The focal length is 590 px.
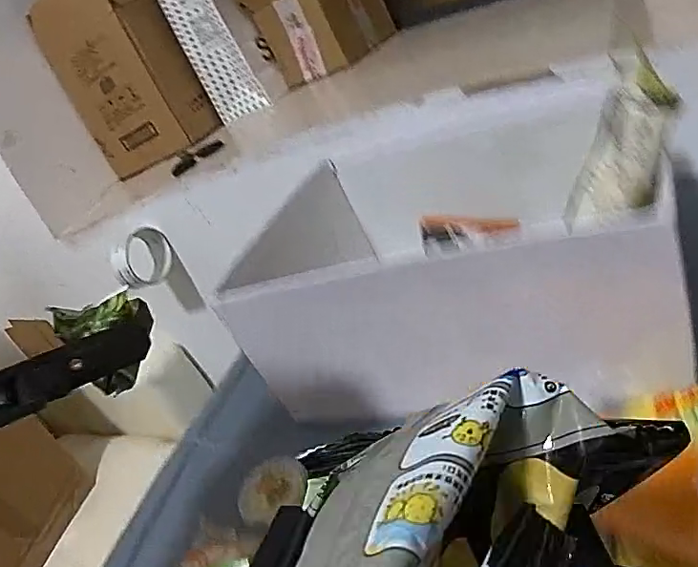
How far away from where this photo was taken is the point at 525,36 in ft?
1.967

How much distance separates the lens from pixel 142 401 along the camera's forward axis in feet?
3.163

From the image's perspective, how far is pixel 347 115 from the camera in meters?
0.606

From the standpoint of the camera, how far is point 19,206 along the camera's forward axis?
93.6cm

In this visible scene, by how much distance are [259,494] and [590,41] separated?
1.582 feet

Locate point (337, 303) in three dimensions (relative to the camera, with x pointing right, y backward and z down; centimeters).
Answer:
(-0.7, -33.3, 1.1)

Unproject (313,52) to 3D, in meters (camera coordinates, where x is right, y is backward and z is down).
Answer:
(-0.064, -0.893, -0.372)

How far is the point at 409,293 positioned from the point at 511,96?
0.900 feet

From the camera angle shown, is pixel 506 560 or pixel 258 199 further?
pixel 258 199

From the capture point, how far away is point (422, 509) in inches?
3.19

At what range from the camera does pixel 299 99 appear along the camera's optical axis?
0.828 metres

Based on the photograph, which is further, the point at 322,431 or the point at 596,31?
the point at 596,31

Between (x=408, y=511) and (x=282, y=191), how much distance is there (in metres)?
0.614

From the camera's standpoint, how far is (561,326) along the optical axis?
0.286 meters

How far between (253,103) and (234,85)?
0.045 meters

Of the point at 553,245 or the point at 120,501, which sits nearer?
the point at 553,245

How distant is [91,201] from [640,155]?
0.973m

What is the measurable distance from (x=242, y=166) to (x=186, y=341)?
0.397 metres

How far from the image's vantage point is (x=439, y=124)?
538 mm

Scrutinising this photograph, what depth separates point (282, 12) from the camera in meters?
0.866

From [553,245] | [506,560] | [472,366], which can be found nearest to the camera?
[506,560]

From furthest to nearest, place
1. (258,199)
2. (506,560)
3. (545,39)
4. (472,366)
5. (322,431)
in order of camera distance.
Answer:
(258,199) > (545,39) > (322,431) > (472,366) > (506,560)

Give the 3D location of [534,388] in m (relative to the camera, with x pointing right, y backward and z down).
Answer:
(0.035, -0.105, 0.019)
